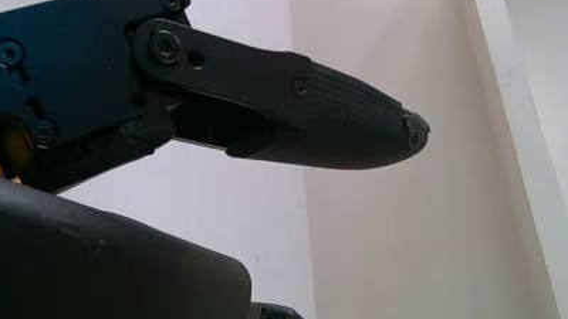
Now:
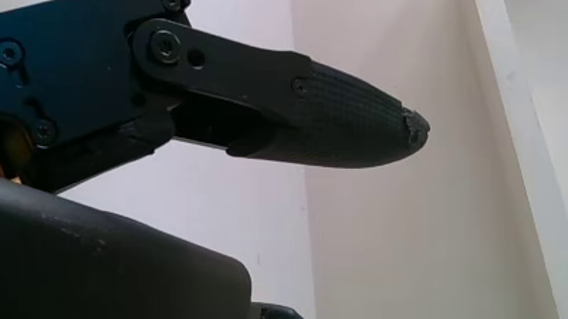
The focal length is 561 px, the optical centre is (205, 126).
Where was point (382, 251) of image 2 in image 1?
[382, 249]
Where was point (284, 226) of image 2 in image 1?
[283, 224]
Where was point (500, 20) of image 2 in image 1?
[499, 17]
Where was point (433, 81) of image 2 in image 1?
[432, 78]
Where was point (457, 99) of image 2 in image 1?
[456, 96]
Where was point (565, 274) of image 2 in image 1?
[565, 271]
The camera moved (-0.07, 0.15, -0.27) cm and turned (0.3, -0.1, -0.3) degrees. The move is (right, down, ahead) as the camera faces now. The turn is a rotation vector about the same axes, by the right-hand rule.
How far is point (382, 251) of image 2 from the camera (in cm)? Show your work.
Match in image 1: (382, 249)
Lens distortion: small
With the camera's turn undone = (382, 249) rotated by (-0.3, 0.1, 0.3) degrees = (383, 253)
Shift in y = 253 - 251 = 2 px, too small to triangulate
Depth ≈ 80.3 cm
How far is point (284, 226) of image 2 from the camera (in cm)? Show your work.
Match in image 1: (283, 224)
Lens distortion: small
With the camera's turn undone = (283, 224) rotated by (-0.3, 0.1, 0.3) degrees = (284, 227)
Shift in y = 227 - 226 = 1 px, too small to triangulate
Depth ≈ 58.3 cm
